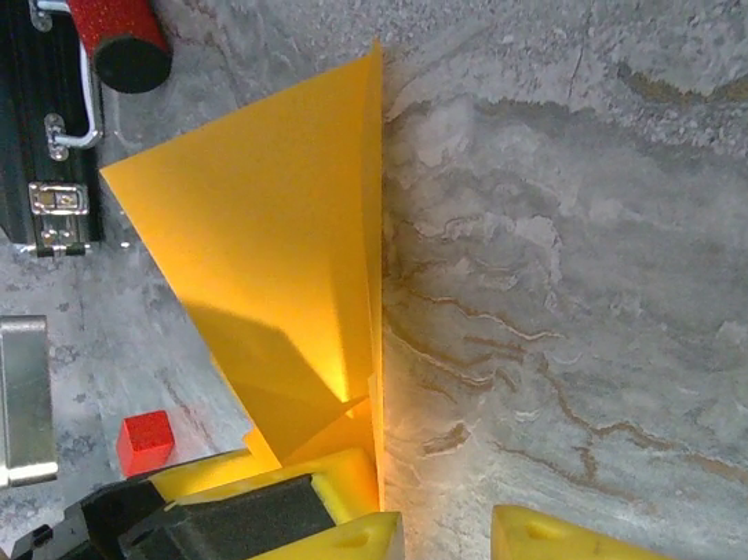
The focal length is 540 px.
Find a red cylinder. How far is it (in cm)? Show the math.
Pixel: (127, 47)
Edges: (89, 54), (157, 24)
Size in pixels = sqrt((157 - 89)^2 + (54 - 24)^2) = 74 px
Actual size ≈ 3.9 cm
Depth = focal length * actual size / size in pixels = 540 * 3.9 / 74 = 28.5 cm
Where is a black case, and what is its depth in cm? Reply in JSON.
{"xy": [42, 83], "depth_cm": 42.0}
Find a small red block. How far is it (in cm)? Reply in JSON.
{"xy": [145, 443], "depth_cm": 40.3}
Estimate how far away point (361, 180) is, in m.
0.17
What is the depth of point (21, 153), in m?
0.42
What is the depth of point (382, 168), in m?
0.17
